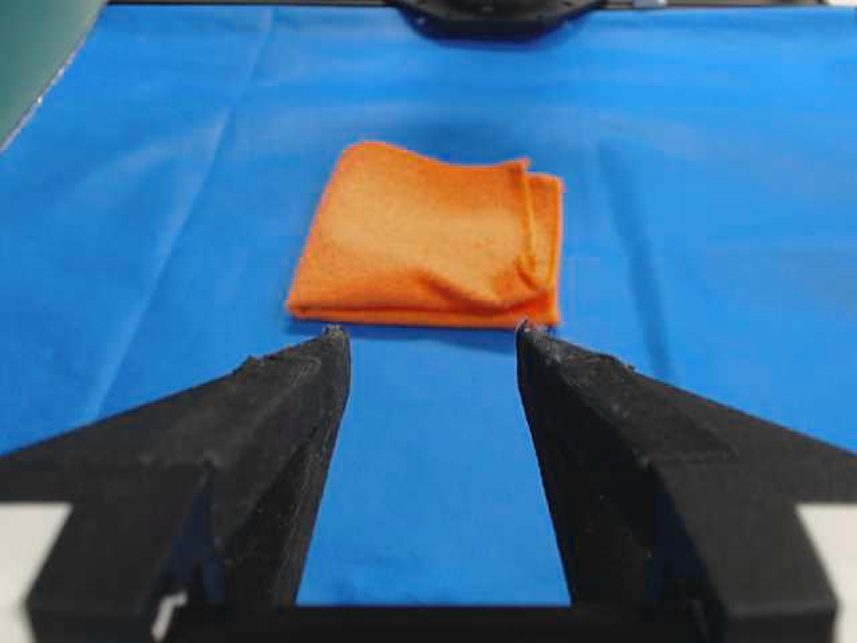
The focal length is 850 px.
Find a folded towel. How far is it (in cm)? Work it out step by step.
Pixel: (426, 240)
Opposite edges: (311, 231), (560, 241)
Span in pixels = √((560 − 311)² + (241 − 231)²) = 249 px
Actual span ≈ 14.5 cm
Depth = focal length × actual span ÷ span in pixels = 850 × 14.5 ÷ 249 = 49.5 cm
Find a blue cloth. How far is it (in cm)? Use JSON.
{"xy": [696, 201], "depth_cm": 54.9}
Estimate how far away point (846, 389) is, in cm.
42.6
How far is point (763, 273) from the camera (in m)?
0.494
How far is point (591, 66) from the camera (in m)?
0.690
